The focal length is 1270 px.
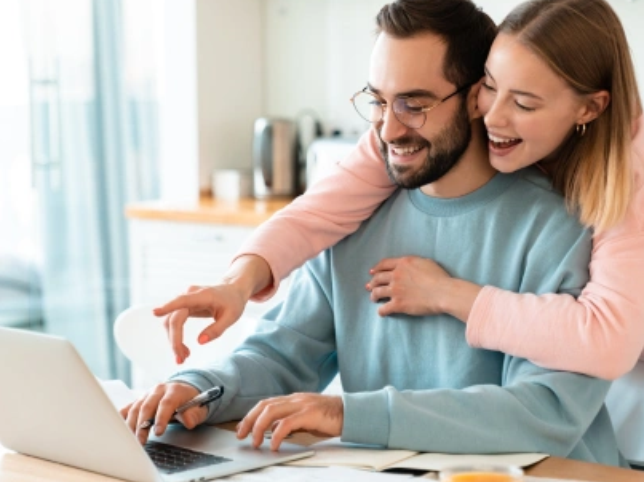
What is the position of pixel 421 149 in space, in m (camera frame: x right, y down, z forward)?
(0.13, -0.12, 1.66)

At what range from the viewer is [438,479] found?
1328 mm

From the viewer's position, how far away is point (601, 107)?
157 centimetres

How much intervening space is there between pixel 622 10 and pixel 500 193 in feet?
5.77

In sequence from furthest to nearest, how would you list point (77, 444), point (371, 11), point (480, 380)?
1. point (371, 11)
2. point (480, 380)
3. point (77, 444)

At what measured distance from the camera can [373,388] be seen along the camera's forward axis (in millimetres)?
1748

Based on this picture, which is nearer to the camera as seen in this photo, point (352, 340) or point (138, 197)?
point (352, 340)

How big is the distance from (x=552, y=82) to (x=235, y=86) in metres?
2.43

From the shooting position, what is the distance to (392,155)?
5.53ft

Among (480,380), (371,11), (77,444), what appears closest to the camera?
(77,444)

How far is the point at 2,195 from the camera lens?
3.75 m

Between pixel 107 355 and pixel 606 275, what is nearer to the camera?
pixel 606 275

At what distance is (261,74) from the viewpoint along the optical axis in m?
3.99

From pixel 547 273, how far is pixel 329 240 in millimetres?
340

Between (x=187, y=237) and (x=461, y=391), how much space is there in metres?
2.10

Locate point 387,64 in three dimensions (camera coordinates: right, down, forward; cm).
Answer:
(8, -23, 164)

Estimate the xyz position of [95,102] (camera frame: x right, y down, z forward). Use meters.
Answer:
(-0.69, -0.42, 3.84)

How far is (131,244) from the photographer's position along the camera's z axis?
142 inches

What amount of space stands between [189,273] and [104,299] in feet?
1.83

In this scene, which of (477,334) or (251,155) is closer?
(477,334)

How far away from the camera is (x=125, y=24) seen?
391 cm

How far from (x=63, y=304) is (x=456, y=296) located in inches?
96.8

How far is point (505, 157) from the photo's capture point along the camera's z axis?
1.61 m
